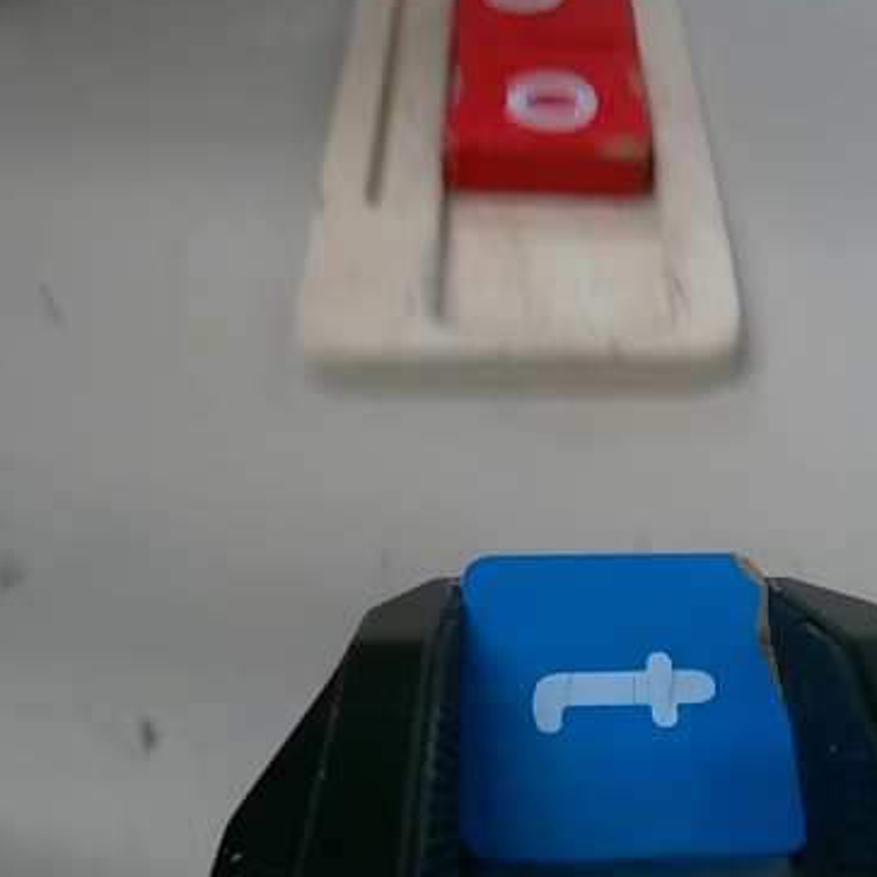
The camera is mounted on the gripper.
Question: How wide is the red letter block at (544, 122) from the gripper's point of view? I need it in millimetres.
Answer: 30 millimetres

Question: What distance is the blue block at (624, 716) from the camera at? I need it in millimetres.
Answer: 88 millimetres

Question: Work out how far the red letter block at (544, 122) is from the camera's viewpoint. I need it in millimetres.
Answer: 144 millimetres

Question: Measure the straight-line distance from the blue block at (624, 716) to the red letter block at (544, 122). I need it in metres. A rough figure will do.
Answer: 0.10 metres

